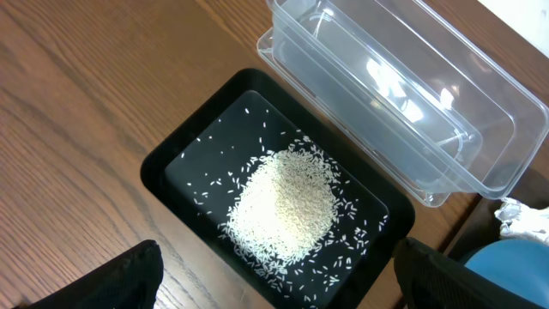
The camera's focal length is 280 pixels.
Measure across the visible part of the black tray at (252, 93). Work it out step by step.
Actual span ~ 28.4 cm
Opposite edges: (191, 116), (373, 282)
Apparent span = sqrt((373 - 191)**2 + (282 - 116)**2) = 246 px
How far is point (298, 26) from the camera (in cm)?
28.3
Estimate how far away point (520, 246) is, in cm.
34.7
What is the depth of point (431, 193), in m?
0.352
